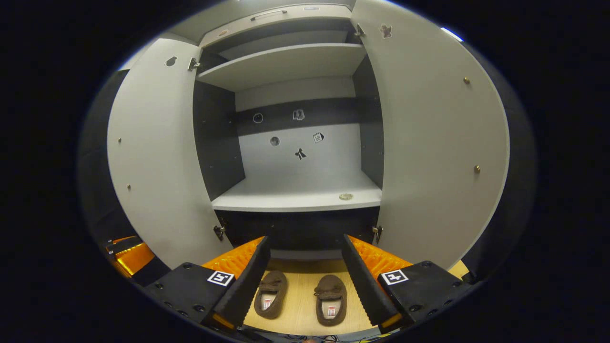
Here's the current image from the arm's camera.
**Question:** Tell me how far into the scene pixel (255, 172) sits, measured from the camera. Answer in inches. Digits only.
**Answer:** 24.8

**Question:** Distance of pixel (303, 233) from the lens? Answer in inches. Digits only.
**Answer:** 20.5

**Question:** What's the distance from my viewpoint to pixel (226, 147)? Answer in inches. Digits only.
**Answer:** 19.3

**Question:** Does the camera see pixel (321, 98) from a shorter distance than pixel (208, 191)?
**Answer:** no

